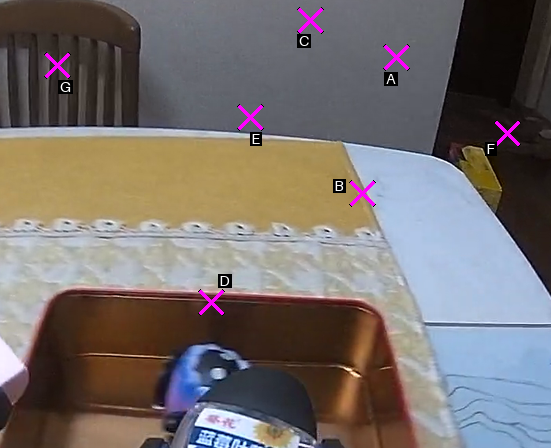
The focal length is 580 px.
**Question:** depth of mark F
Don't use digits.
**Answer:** Two hundred sixty-six centimetres.

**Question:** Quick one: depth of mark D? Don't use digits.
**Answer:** Thirty-two centimetres.

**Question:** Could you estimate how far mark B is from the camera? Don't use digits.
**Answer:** Fifty-four centimetres.

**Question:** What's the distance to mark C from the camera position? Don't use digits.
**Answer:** One hundred twenty-four centimetres.

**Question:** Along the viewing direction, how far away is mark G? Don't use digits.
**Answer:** One hundred seventeen centimetres.

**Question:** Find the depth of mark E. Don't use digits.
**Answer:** One hundred thirty-five centimetres.

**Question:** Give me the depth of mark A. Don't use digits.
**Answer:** One hundred thirty-one centimetres.

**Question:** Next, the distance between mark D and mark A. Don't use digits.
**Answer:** One hundred twelve centimetres.

